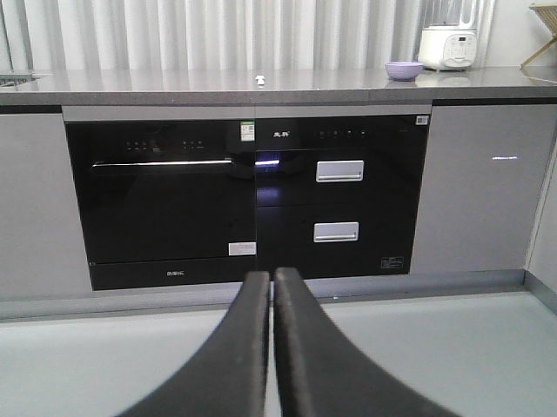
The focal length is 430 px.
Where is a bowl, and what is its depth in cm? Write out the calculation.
Location: (399, 69)
Edge pixels: (386, 71), (420, 71)
Size in pixels = 420 − 386 = 34 px
True size ≈ 11.3 cm
Depth = focal length × true size ÷ size in pixels = 430 × 11.3 ÷ 34 = 142.9 cm
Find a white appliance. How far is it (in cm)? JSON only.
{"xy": [449, 34], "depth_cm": 174.3}
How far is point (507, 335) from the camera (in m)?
1.488
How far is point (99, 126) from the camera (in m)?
1.331
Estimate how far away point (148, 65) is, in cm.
194.2
